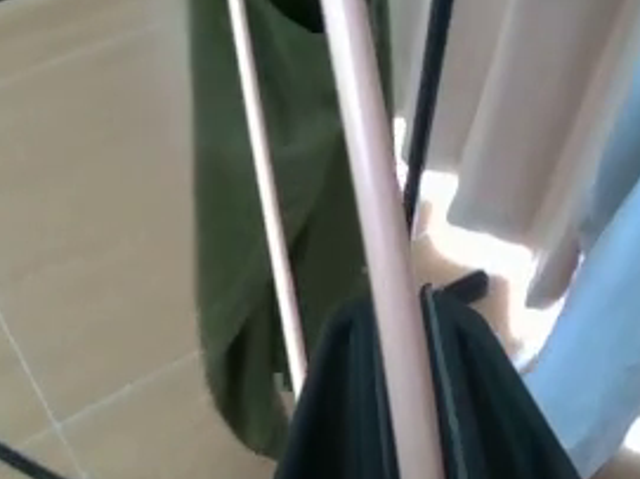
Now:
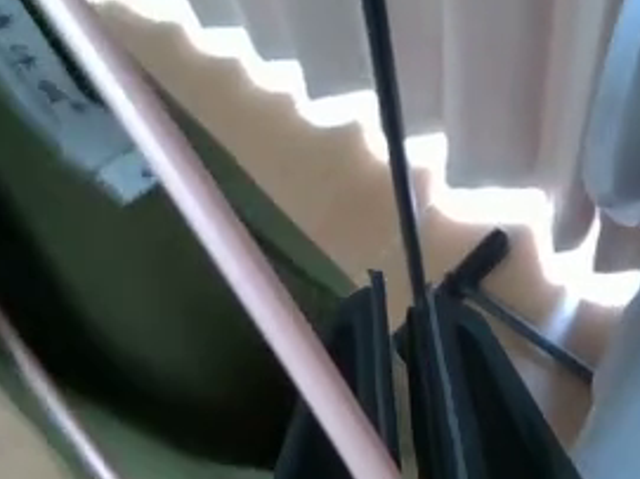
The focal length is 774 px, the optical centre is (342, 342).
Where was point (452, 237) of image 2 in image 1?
[438, 266]
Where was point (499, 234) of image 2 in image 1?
[481, 276]
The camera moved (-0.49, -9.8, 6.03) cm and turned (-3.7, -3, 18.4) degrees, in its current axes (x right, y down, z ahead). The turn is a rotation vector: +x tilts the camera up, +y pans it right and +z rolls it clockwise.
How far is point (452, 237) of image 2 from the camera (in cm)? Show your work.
In image 1: (438, 266)
Lens distortion: small
Without the rotation = (438, 266) rotated by (3.7, 3, -18.4) degrees = (442, 182)
Disparity in y = 182 - 237 = -55 px
Pixels from centre = 182 - 342 = -160 px
Depth = (focal length · move down - pixels from centre · move ahead) / disparity = (774 · (-9.8) - (-160) · 6.03) / (-55) = (-7585.2 - (-964.8)) / (-55) = -6620.4 / (-55) = 120.4 cm
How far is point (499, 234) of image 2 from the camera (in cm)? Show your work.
In image 1: (481, 276)
Lens distortion: small
Without the rotation = (481, 276) rotated by (3.7, 3, -18.4) degrees = (487, 177)
Disparity in y = 177 - 234 = -57 px
Pixels from centre = 177 - 342 = -165 px
Depth = (focal length · move down - pixels from centre · move ahead) / disparity = (774 · (-9.8) - (-165) · 6.03) / (-57) = (-7585.2 - (-994.95)) / (-57) = -6590.25 / (-57) = 115.6 cm
